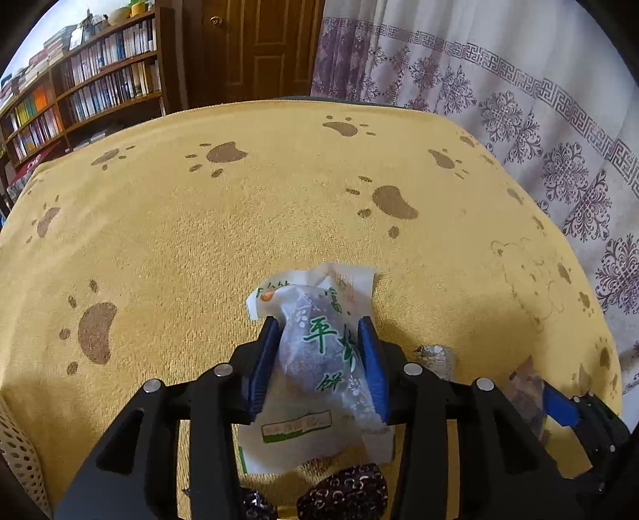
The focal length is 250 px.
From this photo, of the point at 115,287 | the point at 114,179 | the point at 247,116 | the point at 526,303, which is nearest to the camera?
the point at 115,287

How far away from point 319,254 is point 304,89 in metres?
1.554

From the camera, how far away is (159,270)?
0.451ft

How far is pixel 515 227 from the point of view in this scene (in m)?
0.215

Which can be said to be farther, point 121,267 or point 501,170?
point 501,170

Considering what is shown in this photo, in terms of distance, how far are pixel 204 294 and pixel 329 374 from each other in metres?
0.086

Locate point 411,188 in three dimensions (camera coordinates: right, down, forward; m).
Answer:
(0.090, -0.070, 0.217)

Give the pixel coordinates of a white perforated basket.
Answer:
(16, 452)

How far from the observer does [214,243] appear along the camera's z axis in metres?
0.155

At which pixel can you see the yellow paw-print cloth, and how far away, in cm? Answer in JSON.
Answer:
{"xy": [200, 241], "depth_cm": 15.4}

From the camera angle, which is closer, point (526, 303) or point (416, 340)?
point (416, 340)

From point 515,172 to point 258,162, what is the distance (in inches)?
18.28

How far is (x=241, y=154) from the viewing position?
216 millimetres

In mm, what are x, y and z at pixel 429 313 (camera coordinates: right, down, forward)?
(72, 33, 144)

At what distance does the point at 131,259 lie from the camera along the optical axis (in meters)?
0.138

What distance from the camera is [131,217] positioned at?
15.8 centimetres

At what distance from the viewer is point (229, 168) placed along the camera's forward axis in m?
0.201

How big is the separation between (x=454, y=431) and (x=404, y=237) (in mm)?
141

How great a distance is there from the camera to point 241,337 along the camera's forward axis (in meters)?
0.123

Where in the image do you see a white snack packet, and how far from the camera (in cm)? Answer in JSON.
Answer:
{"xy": [319, 340], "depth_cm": 9.7}
